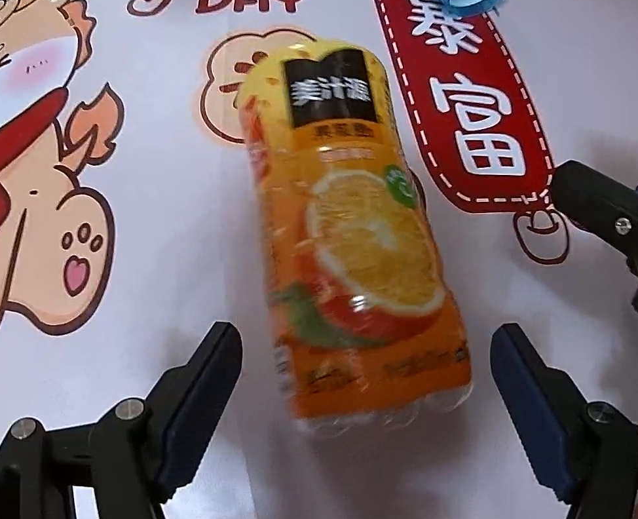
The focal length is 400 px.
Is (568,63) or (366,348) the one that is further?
(568,63)

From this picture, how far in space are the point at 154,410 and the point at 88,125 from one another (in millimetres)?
156

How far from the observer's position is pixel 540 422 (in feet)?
0.245

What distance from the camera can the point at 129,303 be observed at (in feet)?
0.498

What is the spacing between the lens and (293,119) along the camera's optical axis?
0.391ft

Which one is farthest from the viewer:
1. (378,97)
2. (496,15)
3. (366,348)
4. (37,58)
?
(496,15)

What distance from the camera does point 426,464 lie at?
151mm

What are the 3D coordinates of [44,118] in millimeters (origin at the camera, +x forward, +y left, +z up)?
(168, 148, 69)

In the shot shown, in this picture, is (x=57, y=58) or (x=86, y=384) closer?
(x=86, y=384)

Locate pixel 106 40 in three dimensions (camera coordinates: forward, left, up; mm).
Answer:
(187, 129, 123)

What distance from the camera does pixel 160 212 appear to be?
0.540 ft

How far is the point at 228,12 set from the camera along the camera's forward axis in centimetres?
20.5

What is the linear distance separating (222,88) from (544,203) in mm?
185

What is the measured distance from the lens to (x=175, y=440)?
0.075 meters

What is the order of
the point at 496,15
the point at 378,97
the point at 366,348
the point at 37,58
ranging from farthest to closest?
the point at 496,15 > the point at 37,58 > the point at 378,97 > the point at 366,348

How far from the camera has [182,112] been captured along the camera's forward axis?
0.592 feet

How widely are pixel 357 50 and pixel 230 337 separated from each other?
0.334 ft

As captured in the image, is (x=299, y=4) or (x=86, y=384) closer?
(x=86, y=384)

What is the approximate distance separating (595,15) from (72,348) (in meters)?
0.510

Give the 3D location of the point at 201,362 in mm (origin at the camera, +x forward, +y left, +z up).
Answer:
(97, 30, -26)

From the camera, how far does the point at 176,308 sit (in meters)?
0.155

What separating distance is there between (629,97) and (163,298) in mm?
383

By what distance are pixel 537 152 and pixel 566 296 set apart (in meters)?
0.089
